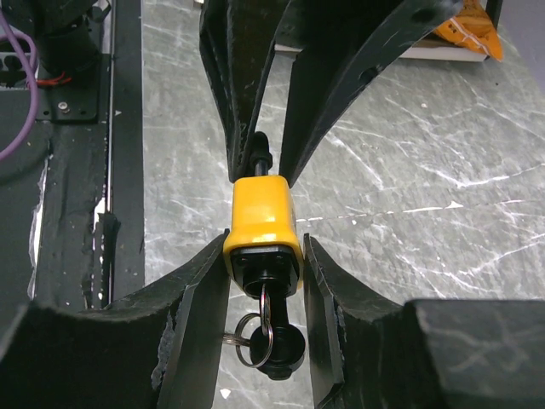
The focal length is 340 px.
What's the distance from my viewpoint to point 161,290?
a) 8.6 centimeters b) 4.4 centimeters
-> a
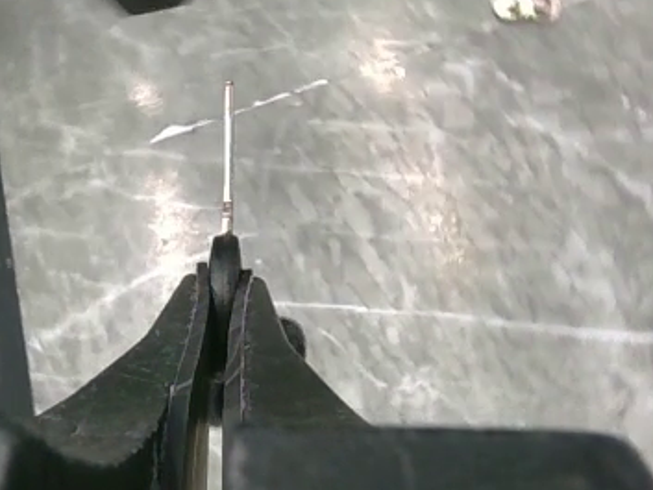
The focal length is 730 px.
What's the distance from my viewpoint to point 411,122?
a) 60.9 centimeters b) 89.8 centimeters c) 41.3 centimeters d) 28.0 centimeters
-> c
